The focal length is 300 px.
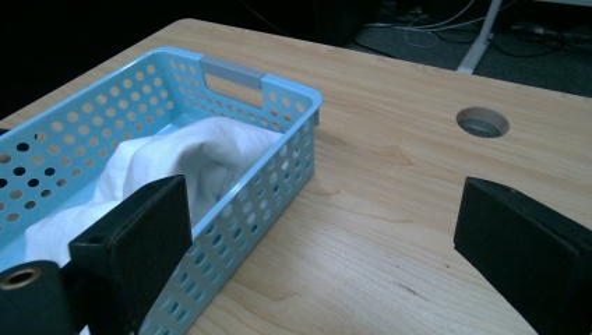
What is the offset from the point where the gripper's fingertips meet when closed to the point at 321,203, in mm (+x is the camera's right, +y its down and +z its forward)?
(14, 25, 156)

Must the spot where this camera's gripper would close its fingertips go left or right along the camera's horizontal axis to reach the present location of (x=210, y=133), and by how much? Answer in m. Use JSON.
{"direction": "left", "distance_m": 0.061}

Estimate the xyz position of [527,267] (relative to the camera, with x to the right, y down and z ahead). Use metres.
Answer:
(0.054, 0.023, 0.070)

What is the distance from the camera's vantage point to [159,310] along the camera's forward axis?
169 millimetres

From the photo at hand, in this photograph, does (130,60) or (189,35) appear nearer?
(130,60)

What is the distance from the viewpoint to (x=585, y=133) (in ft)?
0.956

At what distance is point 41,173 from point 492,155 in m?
0.413

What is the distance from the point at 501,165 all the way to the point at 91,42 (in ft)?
3.965

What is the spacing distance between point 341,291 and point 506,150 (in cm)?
21.0

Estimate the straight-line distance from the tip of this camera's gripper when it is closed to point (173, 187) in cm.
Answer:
5.1

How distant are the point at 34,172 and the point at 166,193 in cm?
26.9

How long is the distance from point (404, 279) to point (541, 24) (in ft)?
6.649

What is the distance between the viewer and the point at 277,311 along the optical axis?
21.2 centimetres

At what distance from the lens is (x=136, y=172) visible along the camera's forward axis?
0.171m

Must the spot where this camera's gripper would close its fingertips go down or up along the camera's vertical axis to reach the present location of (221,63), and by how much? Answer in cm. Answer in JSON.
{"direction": "up", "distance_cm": 10.4}

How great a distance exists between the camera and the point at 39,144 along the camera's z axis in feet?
0.854

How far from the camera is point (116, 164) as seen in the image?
220 millimetres

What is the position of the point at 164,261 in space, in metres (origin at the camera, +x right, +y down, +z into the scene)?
(-0.034, 0.024, 0.078)

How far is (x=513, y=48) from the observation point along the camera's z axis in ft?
5.010

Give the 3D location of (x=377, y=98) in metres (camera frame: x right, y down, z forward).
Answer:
(0.097, -0.081, 0.357)

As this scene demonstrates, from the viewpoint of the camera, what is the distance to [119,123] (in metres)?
0.311

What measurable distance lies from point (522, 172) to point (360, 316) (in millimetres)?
196

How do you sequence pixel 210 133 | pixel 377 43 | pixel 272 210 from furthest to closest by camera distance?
1. pixel 377 43
2. pixel 272 210
3. pixel 210 133

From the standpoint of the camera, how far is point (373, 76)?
15.33 inches

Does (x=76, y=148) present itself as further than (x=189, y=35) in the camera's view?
No

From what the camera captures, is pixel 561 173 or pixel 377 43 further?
pixel 377 43

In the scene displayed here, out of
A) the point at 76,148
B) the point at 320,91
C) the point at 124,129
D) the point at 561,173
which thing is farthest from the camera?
the point at 320,91
